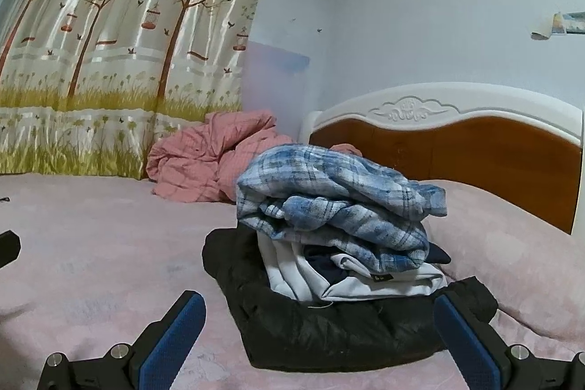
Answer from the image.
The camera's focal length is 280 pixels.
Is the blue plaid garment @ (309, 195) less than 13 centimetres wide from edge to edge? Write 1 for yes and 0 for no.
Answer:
1
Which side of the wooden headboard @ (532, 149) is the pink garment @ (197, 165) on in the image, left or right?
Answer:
left
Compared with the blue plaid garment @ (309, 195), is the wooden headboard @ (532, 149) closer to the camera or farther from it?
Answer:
farther
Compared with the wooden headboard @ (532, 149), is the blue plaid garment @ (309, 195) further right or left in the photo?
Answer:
left
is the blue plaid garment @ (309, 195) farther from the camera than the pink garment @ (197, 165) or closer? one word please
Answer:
closer
